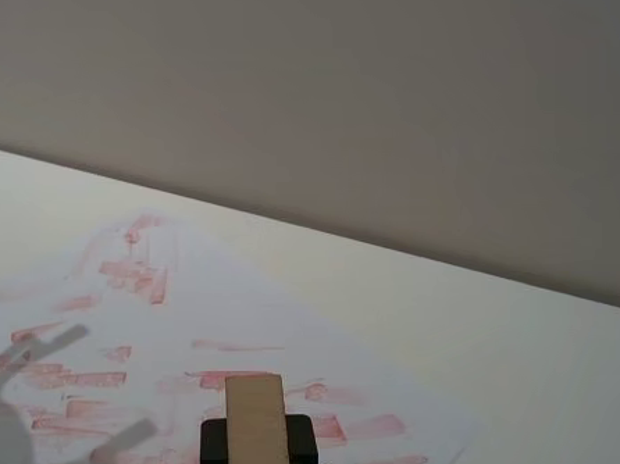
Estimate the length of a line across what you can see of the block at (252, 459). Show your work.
True size: about 1.6 cm
Endpoints: (229, 461), (288, 457)
Size in the image = sqrt((288 - 229)^2 + (461 - 457)^2) = 59 px
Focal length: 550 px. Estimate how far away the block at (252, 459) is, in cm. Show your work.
Depth = focal length * true size / size in the image = 550 * 1.6 / 59 = 14.9 cm
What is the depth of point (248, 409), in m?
0.160
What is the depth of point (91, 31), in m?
0.415
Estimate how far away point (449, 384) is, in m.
0.313
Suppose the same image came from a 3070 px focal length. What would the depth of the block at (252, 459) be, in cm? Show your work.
Depth = focal length * true size / size in the image = 3070 * 1.6 / 59 = 83.3 cm
